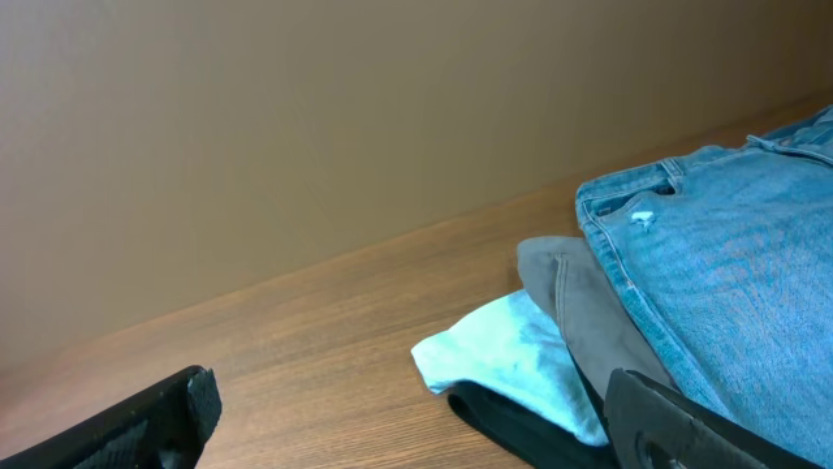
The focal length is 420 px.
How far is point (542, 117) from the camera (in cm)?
56.4
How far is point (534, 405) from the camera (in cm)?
28.2
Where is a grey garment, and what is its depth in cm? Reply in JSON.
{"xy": [568, 287], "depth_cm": 31.2}
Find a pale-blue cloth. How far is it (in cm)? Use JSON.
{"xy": [501, 351], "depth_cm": 34.6}
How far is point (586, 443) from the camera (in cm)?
25.6
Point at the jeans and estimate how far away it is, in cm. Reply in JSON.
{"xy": [707, 223], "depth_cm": 33.0}
